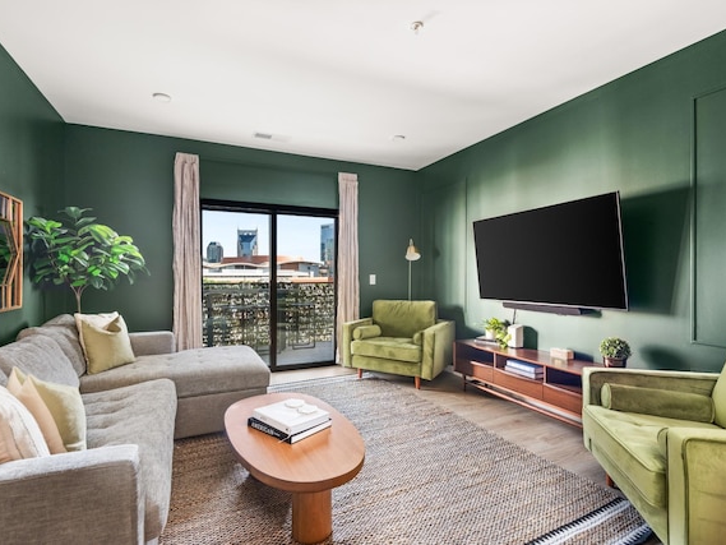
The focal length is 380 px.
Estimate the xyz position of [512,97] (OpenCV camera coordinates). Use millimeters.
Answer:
(1215, -1426, 3132)

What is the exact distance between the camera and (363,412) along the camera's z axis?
317 cm

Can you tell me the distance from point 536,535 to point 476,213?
3133 mm

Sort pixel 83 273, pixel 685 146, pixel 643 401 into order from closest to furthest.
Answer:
pixel 643 401
pixel 685 146
pixel 83 273

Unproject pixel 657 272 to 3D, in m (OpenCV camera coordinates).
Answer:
(2.00, 0.00, 2.63)

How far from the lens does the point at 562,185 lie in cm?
329

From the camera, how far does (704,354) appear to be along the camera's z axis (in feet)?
7.82

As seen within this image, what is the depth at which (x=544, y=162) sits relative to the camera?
3445 mm

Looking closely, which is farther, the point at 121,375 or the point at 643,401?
the point at 121,375

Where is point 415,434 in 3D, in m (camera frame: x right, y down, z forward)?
(0.38, 1.18, 2.77)

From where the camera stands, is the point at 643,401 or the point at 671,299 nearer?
the point at 643,401

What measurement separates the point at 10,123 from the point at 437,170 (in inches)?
162

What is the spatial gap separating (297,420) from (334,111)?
103 inches

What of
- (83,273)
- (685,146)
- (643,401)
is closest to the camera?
(643,401)

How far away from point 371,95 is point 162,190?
243 centimetres

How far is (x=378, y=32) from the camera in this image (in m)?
2.26

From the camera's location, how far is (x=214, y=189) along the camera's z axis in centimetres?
418

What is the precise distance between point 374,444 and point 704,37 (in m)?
3.29

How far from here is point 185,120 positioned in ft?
11.6

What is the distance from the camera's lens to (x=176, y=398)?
253cm

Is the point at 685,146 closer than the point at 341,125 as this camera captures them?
Yes

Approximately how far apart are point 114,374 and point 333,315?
2.70 metres

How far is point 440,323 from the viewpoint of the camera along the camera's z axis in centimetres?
422
